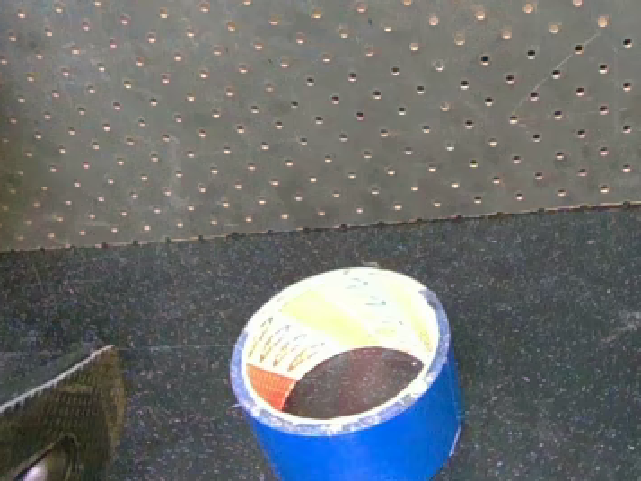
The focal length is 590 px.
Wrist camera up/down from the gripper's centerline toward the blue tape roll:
Down
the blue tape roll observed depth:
21.6 cm
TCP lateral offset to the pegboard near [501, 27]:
5.4 cm to the right
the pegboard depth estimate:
32.1 cm
